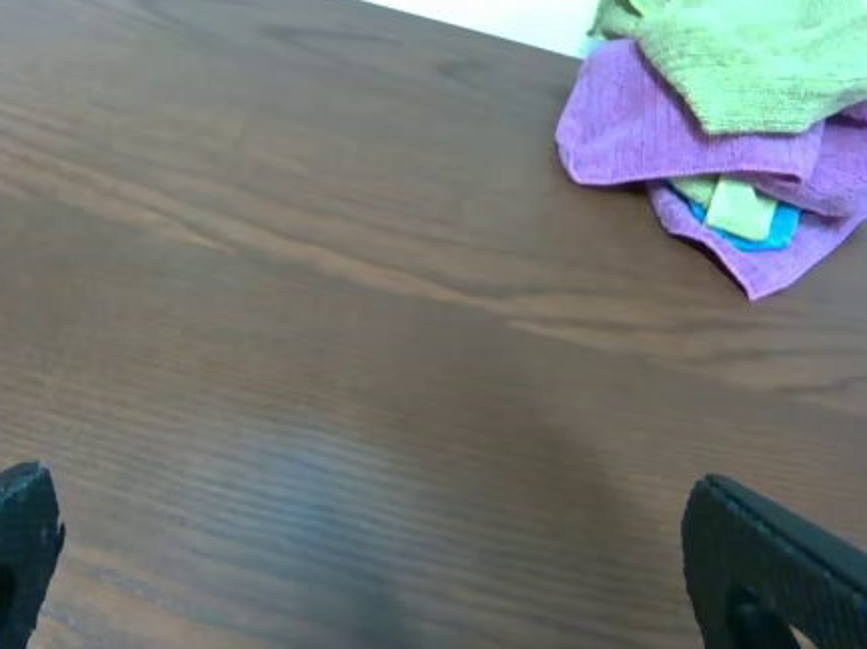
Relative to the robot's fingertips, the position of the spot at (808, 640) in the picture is lower.
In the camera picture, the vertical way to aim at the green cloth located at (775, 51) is up.
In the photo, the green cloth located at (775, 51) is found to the right of the gripper.
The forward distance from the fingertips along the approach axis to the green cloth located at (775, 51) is 328 millimetres.
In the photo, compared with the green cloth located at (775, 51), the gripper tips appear lower.
